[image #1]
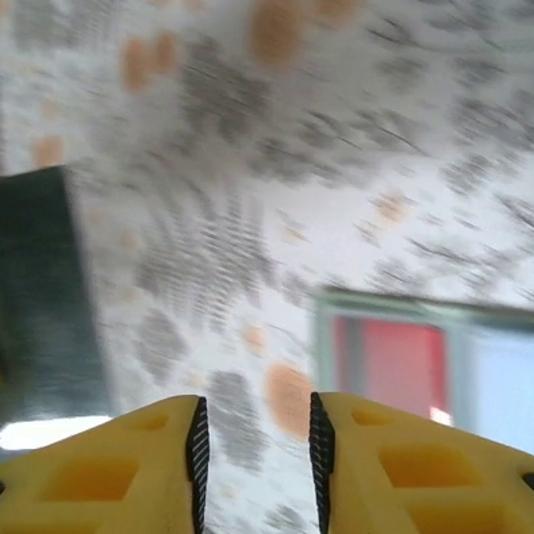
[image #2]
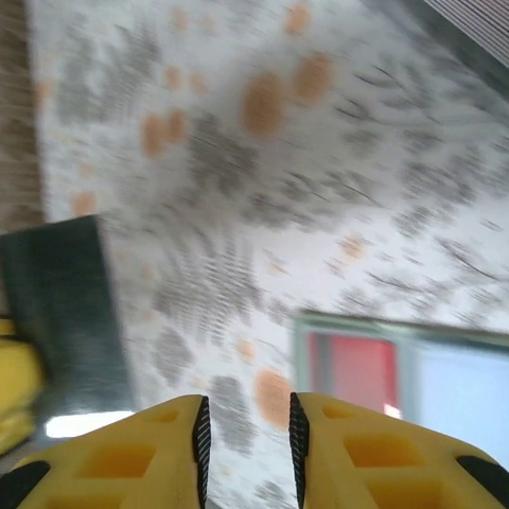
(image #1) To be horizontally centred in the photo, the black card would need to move right.
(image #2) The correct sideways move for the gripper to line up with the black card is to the left.
